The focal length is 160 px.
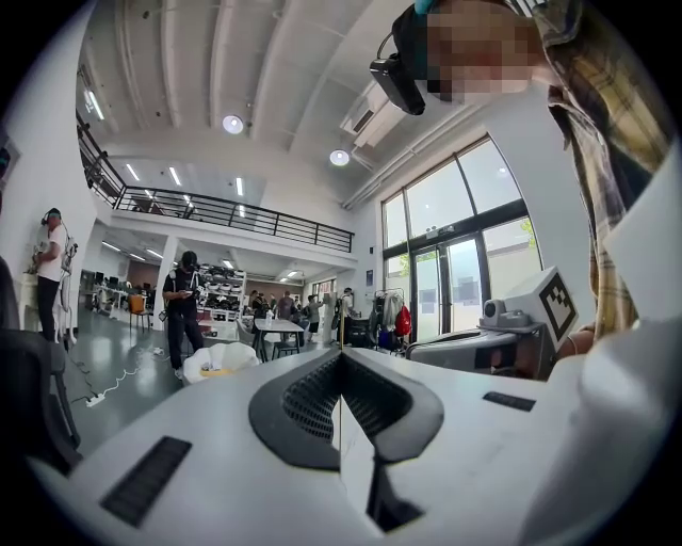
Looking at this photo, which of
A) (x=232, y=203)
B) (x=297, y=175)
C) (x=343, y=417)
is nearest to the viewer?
(x=343, y=417)

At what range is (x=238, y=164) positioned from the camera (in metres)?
3.882

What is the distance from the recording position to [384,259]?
14.396 feet

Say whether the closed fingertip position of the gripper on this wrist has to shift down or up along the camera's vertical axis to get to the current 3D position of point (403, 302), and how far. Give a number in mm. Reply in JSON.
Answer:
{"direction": "down", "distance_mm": 602}

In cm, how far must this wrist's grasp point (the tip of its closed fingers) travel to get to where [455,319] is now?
339.3

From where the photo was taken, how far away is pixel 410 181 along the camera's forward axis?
3.814m

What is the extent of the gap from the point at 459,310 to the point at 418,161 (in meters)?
3.555

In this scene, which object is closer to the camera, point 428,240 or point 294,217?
point 428,240

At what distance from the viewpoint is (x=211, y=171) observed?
411.4cm

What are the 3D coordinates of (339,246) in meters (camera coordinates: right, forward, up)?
(0.014, 5.191, 0.810)

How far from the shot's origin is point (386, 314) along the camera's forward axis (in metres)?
3.285

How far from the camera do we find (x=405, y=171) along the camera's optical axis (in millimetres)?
3627

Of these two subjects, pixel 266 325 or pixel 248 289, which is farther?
pixel 248 289

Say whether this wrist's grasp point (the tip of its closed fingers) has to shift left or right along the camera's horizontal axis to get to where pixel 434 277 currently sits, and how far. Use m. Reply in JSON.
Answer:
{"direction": "right", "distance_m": 1.984}

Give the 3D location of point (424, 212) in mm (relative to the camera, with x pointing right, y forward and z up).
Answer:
(2038, 3447, 1405)

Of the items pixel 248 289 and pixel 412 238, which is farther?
pixel 248 289

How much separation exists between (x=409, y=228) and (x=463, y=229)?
134.6 cm

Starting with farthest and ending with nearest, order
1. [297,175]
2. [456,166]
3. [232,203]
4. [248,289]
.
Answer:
[248,289] > [297,175] > [232,203] > [456,166]

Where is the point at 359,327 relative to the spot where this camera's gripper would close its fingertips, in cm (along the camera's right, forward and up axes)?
(47.6, 352.3, -126.5)

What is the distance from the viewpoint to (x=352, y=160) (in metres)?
4.680

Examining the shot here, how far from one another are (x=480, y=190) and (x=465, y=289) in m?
1.945

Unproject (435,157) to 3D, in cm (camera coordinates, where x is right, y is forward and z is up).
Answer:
(225.4, 297.1, 268.3)

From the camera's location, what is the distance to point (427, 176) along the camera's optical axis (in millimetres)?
3410

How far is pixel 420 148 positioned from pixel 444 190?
116.7cm

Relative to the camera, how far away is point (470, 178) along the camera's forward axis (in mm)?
2473

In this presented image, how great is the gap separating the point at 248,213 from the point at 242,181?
1808mm

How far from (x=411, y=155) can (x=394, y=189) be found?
1.086 meters
